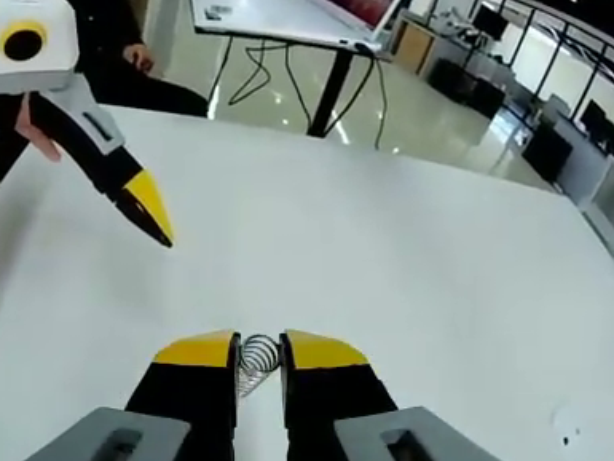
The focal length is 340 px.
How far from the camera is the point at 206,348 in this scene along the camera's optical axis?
0.098 meters

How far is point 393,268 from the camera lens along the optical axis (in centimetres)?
35.7

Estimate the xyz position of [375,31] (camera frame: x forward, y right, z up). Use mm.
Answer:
(423, 110, 282)

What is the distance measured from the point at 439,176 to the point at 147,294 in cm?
51.6

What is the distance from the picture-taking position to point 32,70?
4.83 inches

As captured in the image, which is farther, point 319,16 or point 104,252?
point 319,16

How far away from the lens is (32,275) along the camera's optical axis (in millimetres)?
194

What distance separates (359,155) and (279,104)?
5.839 ft

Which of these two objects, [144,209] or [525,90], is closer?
[144,209]

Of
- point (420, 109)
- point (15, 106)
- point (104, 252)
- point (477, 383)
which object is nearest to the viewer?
point (15, 106)

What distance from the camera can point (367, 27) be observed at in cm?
43.2

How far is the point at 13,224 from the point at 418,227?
45.9 cm

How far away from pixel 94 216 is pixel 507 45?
18.929 feet

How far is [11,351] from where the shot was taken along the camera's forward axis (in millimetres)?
149

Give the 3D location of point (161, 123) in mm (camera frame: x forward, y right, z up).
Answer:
(407, -192, 143)

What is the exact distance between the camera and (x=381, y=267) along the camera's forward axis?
1.158 feet

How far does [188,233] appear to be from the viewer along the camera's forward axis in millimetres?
290

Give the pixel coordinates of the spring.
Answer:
(259, 359)
